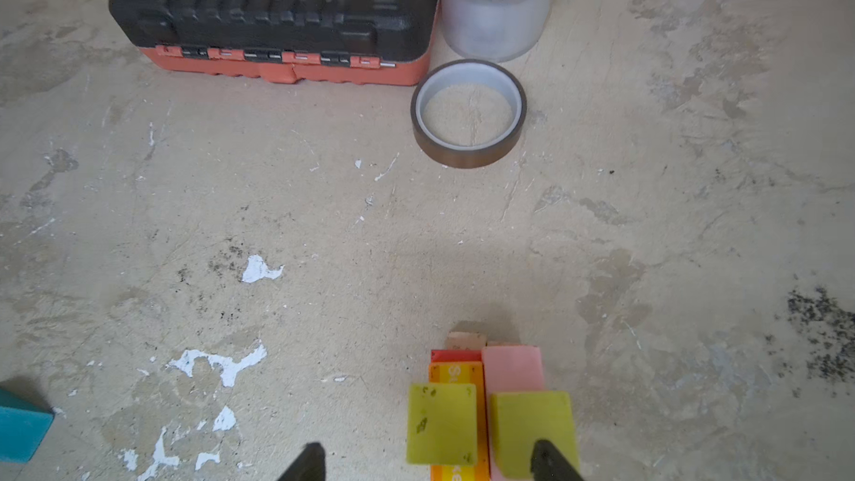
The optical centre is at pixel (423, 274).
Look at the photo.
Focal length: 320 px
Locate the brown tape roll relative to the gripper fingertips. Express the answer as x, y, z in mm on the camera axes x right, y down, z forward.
(37, -181, 177)

